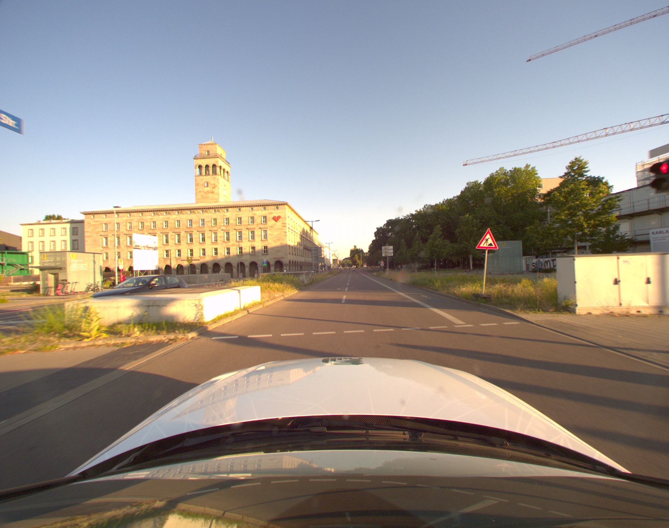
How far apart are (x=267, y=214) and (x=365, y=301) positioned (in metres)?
63.2

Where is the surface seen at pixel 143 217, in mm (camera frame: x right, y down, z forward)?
(-55430, -12691, 70782)

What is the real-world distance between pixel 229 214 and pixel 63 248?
54181mm

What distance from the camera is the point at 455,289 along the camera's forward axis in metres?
12.5

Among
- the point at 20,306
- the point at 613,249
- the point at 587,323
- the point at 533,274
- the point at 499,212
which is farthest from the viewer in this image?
the point at 499,212

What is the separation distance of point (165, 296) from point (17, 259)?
9368cm

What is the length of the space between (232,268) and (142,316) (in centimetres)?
7163

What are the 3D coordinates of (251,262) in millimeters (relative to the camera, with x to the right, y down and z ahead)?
(-24176, -96, 69191)

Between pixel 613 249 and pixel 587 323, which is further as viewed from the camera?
pixel 613 249

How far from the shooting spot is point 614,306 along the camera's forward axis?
7205 mm

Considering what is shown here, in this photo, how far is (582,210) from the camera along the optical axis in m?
10.4

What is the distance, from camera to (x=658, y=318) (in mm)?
6869

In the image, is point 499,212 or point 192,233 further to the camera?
point 192,233

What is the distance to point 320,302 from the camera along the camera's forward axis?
11.7 meters

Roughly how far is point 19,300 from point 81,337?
2799cm

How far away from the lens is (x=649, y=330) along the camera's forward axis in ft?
18.6

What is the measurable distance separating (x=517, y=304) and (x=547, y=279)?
1.64 m

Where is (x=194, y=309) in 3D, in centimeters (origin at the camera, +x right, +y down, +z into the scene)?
(-368, 119, 635)

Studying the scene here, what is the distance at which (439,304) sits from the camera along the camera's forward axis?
33.7 ft

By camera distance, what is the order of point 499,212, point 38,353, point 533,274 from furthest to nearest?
point 499,212
point 533,274
point 38,353

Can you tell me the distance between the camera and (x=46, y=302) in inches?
784

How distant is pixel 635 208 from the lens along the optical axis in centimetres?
2587

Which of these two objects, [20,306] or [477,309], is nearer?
[477,309]
